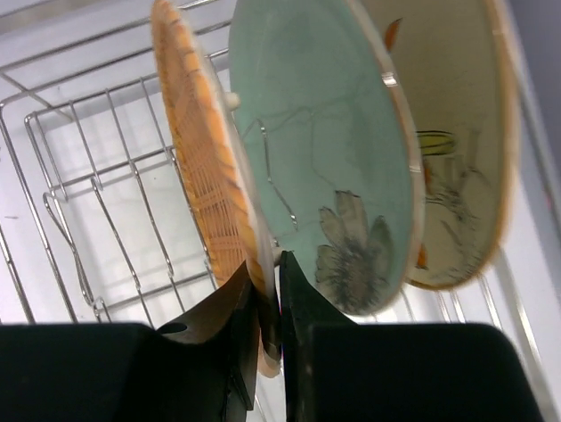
[request] Measured from the camera, is pixel (513,335) farther than pixel (238,205)? Return a boolean.
[reply] true
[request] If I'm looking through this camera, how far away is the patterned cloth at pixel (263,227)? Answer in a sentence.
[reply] There isn't a patterned cloth in this view.
[request] Which is the more faraway one, pixel (18,209) or pixel (285,150)? Answer in a sentence.
[reply] Depth comparison of pixel (18,209) and pixel (285,150): the farther is pixel (18,209).
[request] Point to the beige floral plate.
[reply] (451,149)
[request] is there a pale green plate here
Return a boolean.
[reply] true
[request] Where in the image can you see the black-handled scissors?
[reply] I can't spot any black-handled scissors.
